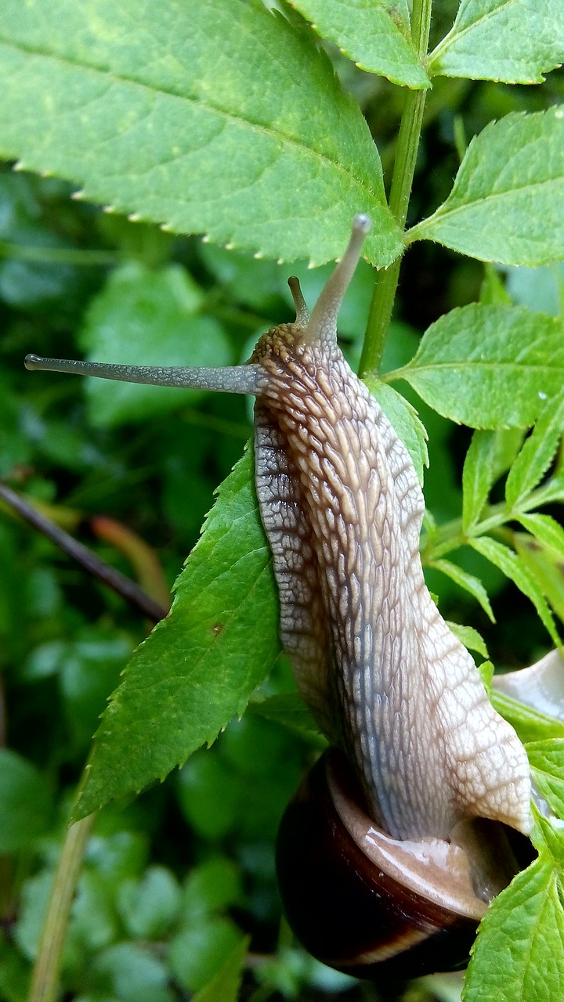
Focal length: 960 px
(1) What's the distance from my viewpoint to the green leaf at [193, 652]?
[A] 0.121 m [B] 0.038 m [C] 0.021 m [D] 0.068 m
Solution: A
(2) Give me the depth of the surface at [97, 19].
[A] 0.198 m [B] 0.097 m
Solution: B
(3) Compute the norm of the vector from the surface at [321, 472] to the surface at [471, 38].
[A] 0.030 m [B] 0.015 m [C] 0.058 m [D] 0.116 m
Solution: C
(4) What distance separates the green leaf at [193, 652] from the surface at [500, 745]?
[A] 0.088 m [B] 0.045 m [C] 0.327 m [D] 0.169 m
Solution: B
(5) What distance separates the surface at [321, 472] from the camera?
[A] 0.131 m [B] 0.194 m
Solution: A
